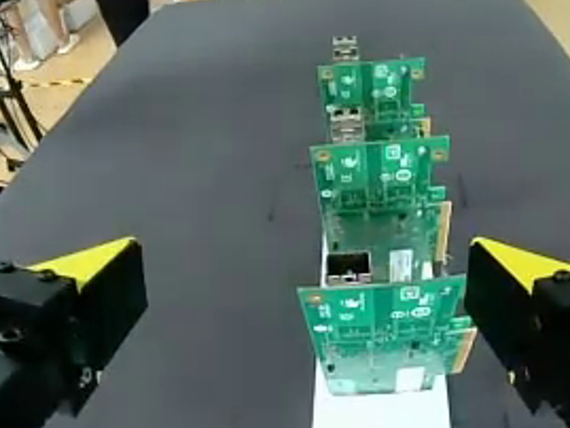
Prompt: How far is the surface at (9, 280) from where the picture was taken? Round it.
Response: Along the camera's viewing axis, the surface at (9, 280) is 3 inches out.

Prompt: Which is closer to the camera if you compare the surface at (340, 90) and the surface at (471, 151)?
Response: Out of the surface at (340, 90) and the surface at (471, 151), closest to the camera is the surface at (340, 90).

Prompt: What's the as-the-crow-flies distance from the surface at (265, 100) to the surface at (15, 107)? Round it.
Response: The vector from the surface at (265, 100) to the surface at (15, 107) has a length of 75 inches.

